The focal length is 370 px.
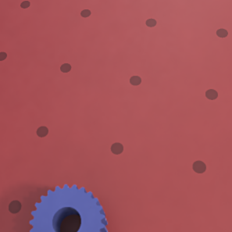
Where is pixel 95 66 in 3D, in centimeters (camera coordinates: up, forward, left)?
(2.9, 21.5, 1.2)

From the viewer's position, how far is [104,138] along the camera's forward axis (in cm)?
19.5

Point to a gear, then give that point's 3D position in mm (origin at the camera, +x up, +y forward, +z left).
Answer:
[53,220], at (-47, 162, 28)

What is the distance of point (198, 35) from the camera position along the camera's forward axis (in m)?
0.220

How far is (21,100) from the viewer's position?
0.208 metres

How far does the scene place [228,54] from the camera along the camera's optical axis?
21.3 centimetres

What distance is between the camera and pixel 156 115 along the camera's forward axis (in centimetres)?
19.9

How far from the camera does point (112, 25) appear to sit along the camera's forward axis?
22.8cm

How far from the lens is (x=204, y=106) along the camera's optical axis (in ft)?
0.656

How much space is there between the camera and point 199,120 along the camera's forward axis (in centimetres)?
19.6

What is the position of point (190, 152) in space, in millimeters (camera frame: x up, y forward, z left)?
(-18, 189, -38)
